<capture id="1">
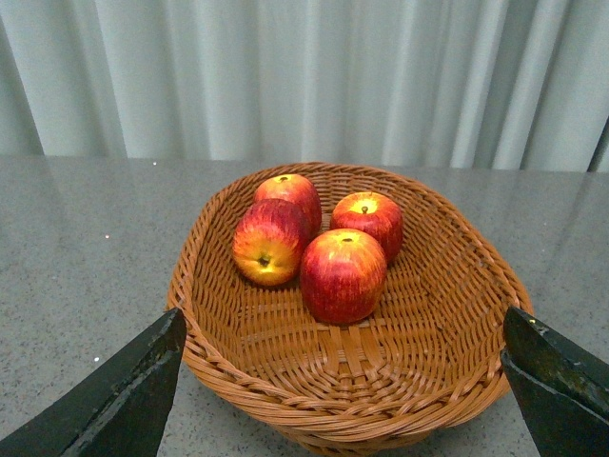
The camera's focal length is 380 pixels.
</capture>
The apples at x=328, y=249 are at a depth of 28.2 cm.
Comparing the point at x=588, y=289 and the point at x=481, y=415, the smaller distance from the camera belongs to the point at x=481, y=415.
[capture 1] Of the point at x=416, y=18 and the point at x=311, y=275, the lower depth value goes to the point at x=311, y=275.
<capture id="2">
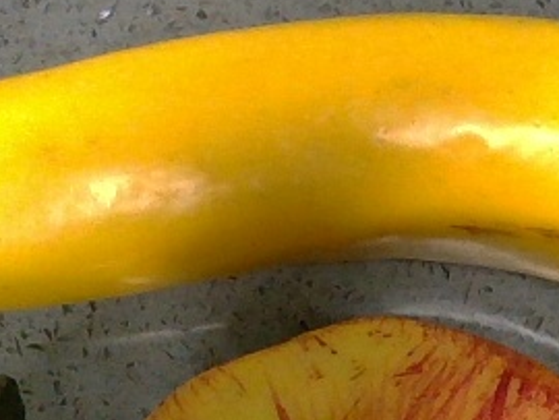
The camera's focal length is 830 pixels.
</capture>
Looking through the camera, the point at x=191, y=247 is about 11.7 cm away.
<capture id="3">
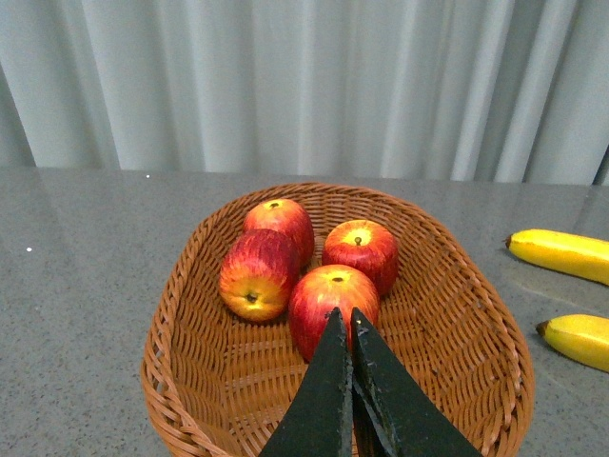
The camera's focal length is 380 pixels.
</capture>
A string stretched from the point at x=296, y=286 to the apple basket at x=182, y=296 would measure 8.4 cm.
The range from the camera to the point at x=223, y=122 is 62.2 cm.
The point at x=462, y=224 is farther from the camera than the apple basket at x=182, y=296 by 23.5 cm.
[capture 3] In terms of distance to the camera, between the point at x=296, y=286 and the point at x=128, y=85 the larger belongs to the point at x=128, y=85.
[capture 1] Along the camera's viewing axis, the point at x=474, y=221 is 48.6 cm out.
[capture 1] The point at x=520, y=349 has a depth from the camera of 9.0 cm.
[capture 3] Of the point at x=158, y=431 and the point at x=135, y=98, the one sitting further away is the point at x=135, y=98.
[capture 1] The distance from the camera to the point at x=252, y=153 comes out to 68.5 cm.
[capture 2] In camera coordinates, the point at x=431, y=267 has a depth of 14.5 cm.
